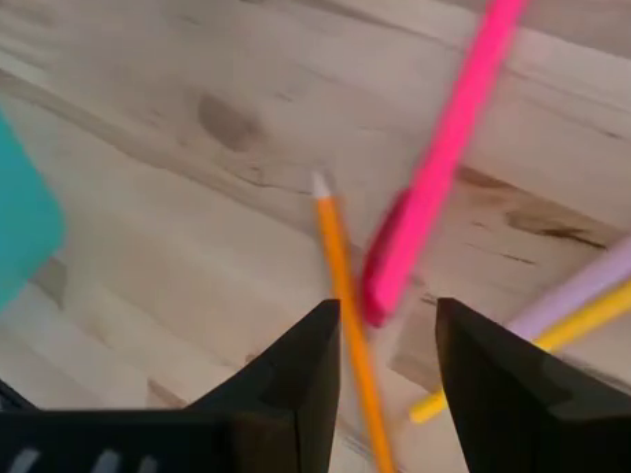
The camera sees the yellow pencil at [617, 306] at a depth of 13.0 cm.
Comparing pixel [73, 361] with the orange pencil at [354, 336], the nearer to the camera is the orange pencil at [354, 336].
In camera coordinates, the pink pen at [442, 169] has a depth of 14.7 cm.
Along the camera's viewing axis, pixel [461, 276] is 15.5 cm out.
Checking pixel [542, 296] against pixel [366, 320], the farther from the camera turns out to be pixel [366, 320].
Pixel [484, 34] appears at a camera distance of 13.1 cm.
Between pixel [14, 396] and pixel [106, 377], the one lying at greater depth is pixel [14, 396].
